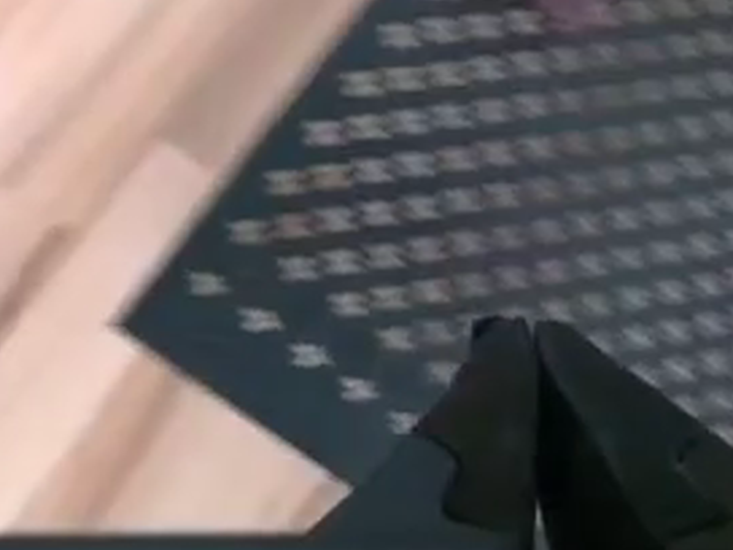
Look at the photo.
Of point [335, 438] and point [109, 456], the more distant from the viewpoint is point [109, 456].
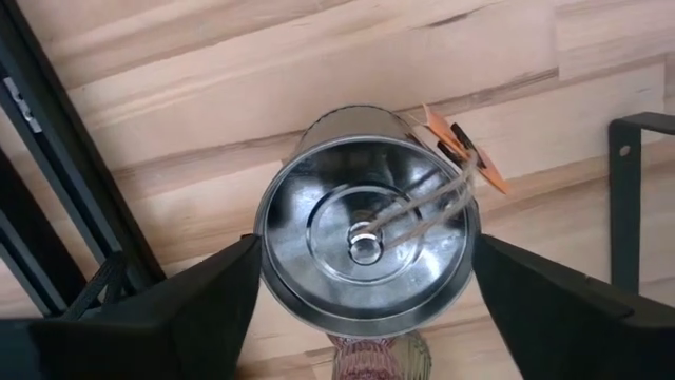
Of point [155, 265] and point [547, 124], the more distant from the viewpoint is point [155, 265].
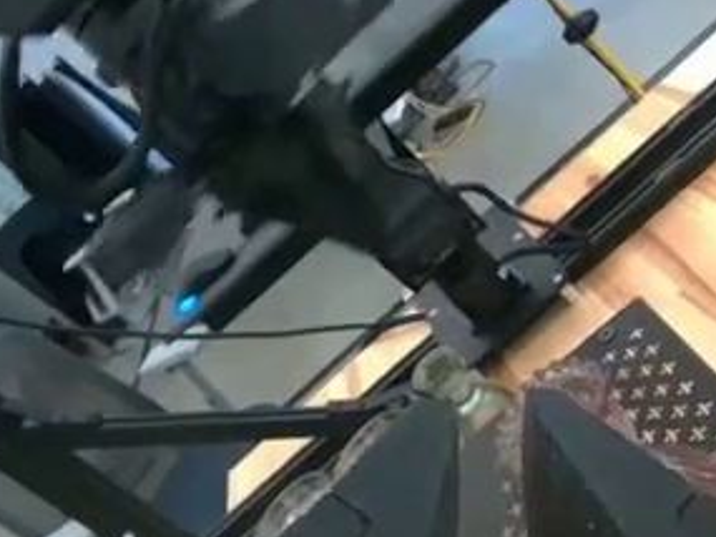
Of point [634, 314] and point [154, 528], the more distant from the viewpoint is point [154, 528].
